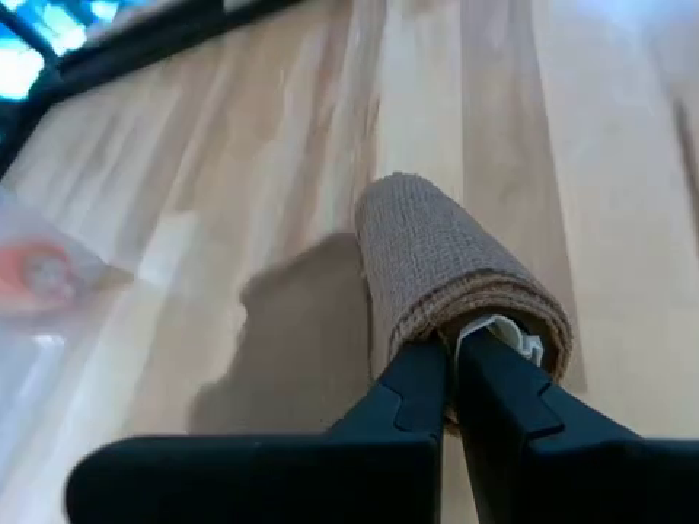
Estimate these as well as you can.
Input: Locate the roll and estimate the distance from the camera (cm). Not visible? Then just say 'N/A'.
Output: <433, 277>, 10.4 centimeters
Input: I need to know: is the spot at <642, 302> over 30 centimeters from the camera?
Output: No
